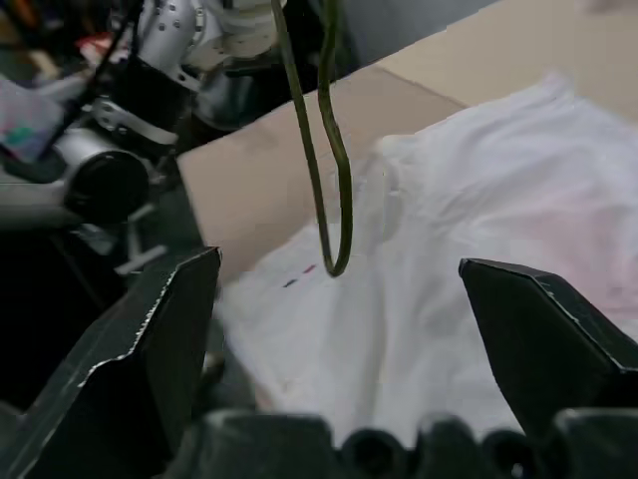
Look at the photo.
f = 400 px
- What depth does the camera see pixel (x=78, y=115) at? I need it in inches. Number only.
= 12.3
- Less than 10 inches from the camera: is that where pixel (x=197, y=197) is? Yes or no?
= No
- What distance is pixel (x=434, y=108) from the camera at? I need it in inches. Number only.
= 22.4
